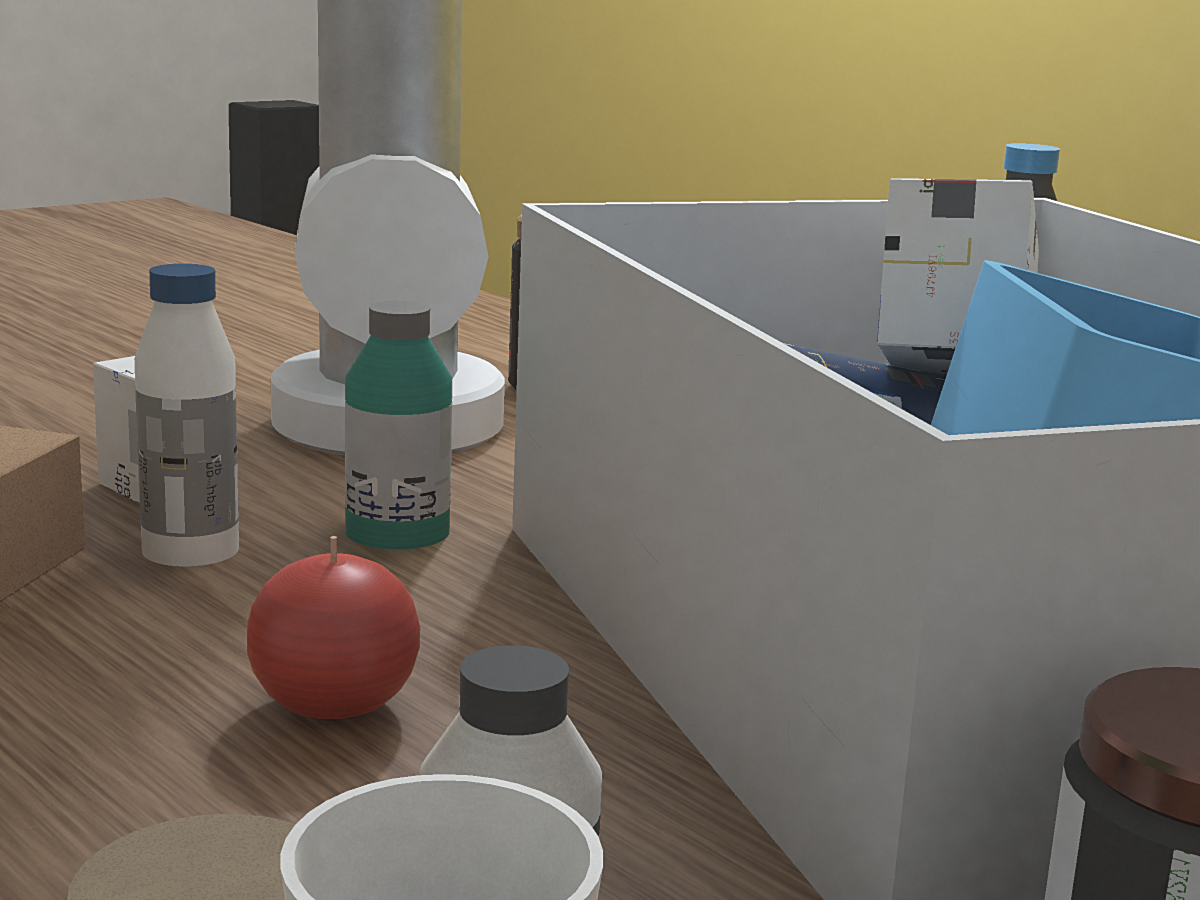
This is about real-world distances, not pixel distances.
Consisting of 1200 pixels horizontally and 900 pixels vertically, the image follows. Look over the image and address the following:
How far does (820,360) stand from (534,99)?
1.065 meters

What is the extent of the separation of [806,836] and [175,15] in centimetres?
336.8

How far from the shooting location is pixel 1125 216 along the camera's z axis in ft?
4.135

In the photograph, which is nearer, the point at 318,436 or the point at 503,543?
the point at 503,543

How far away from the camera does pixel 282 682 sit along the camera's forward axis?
0.630 m

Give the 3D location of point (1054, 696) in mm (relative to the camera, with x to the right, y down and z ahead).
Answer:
(137, 74, 502)

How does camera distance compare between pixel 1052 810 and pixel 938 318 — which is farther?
pixel 938 318

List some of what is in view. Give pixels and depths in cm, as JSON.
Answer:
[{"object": "bottle", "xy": [398, 433], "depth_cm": 81.7}]

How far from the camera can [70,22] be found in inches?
136.52

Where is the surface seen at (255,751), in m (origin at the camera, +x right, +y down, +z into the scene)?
(-0.129, 0.113, 0.628)

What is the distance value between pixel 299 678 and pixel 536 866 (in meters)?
0.243

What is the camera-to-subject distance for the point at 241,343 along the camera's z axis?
1.218m

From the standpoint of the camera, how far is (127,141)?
142.05 inches

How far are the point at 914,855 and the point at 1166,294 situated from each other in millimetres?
417

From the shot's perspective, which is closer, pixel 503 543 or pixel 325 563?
pixel 325 563

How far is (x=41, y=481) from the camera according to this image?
0.772 m

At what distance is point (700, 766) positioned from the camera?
632 mm

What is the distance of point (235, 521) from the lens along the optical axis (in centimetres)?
81.5
